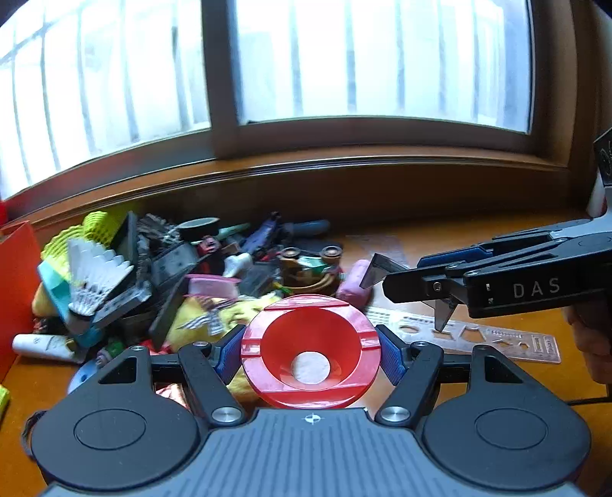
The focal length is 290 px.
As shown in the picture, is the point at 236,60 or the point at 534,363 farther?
the point at 236,60

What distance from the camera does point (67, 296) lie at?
7.56 inches

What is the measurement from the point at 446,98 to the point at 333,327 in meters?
0.67

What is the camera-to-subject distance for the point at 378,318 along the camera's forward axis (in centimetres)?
25.0

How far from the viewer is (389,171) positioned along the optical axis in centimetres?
36.5

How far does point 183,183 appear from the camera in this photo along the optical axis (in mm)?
330

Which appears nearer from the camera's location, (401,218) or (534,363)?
(534,363)

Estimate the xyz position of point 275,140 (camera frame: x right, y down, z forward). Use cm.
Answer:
(-5.8, -18.8, 41.4)

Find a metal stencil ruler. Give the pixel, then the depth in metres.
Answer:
[478,337], 0.215 metres

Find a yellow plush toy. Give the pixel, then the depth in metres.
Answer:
(214, 319), 0.183 metres

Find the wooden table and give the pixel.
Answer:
[454, 393]

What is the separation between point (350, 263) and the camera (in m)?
0.32

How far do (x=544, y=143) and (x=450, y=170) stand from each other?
0.40 meters

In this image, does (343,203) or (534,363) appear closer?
(534,363)

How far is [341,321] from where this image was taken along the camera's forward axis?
0.461 feet

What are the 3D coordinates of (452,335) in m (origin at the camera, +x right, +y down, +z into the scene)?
(0.121, 0.064, 0.221)

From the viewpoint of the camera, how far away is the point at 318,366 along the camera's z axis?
138mm

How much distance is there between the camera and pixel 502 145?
1.567ft

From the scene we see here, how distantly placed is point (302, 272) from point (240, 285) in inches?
2.40

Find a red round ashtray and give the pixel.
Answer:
(312, 367)

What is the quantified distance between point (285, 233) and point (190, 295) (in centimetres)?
17.6
